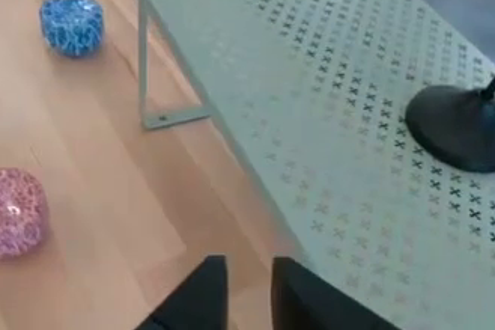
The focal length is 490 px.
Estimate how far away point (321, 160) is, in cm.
27.0
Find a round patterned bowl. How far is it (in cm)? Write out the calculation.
Location: (71, 14)
Opposite edges: (42, 25), (103, 25)
Span in pixels = 103 - 42 = 61 px
Actual span ≈ 5.7 cm
Distance = focal length * actual span / span in pixels = 490 * 5.7 / 61 = 45.8 cm
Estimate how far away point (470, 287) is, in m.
0.234
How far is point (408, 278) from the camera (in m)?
0.232
